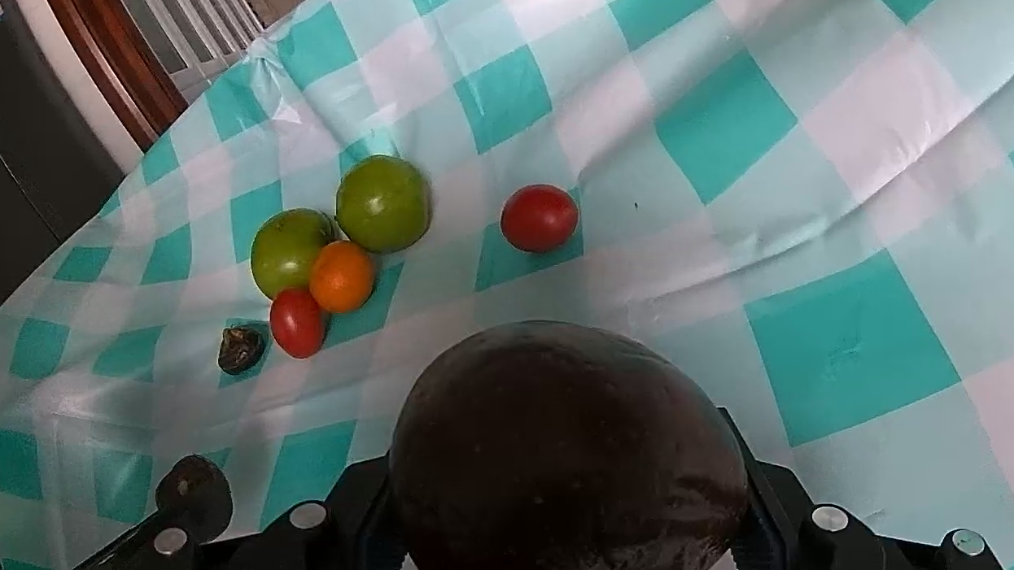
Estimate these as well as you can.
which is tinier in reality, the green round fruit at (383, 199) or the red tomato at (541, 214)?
The red tomato

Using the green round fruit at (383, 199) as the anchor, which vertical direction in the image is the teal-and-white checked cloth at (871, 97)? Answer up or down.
Up

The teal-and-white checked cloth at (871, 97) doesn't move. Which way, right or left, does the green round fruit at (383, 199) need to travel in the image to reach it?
Right

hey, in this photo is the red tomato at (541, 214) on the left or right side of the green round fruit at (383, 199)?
Right

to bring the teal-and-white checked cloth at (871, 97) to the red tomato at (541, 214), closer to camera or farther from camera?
Farther

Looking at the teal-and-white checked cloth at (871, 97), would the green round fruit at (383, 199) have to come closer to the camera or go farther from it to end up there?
Closer

